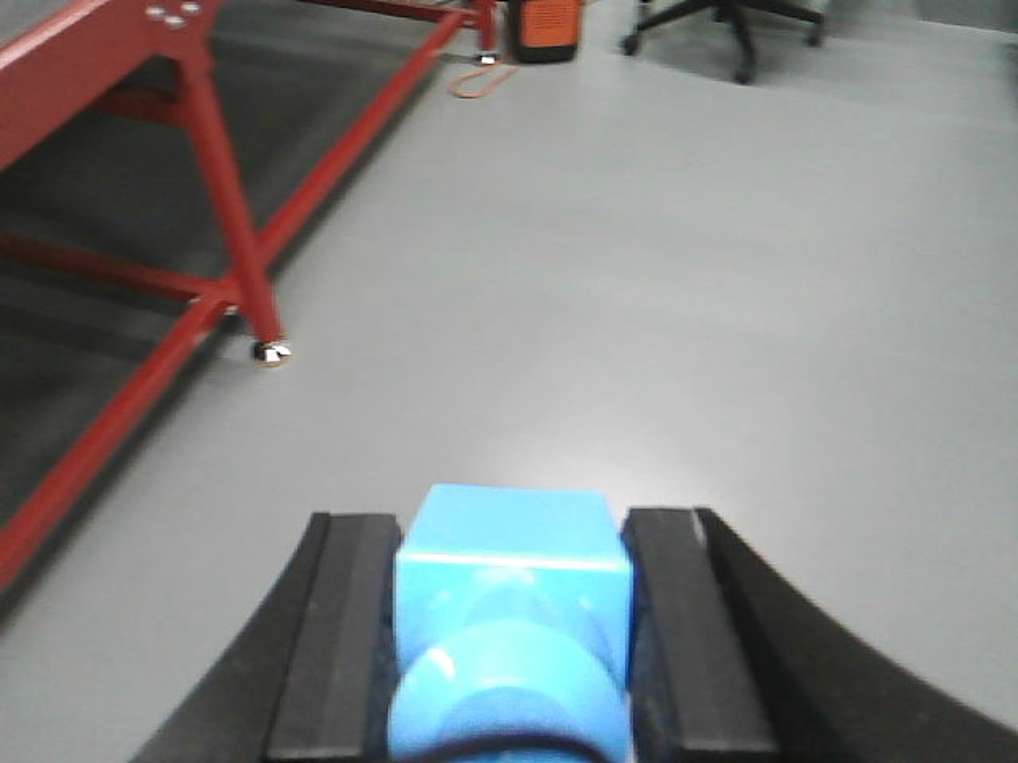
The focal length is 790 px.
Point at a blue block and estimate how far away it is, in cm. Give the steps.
Pixel: (514, 579)
Edges: (395, 620), (629, 625)
Span in pixels = sqrt((629 - 395)**2 + (625 - 620)**2) = 234 px
Physical span ~ 3.2 cm
Depth = focal length * physical span / span in pixels = 790 * 3.2 / 234 = 10.8 cm
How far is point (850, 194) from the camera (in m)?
2.06
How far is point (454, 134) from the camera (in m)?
2.25
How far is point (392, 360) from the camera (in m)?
1.64
